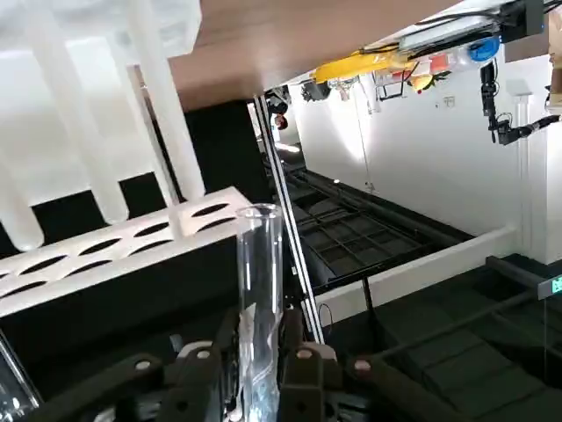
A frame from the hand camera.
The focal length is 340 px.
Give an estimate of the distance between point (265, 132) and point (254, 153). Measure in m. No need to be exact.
0.1 m
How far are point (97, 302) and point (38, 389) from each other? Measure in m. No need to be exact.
0.4 m
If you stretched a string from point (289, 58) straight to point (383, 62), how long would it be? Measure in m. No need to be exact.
0.3 m
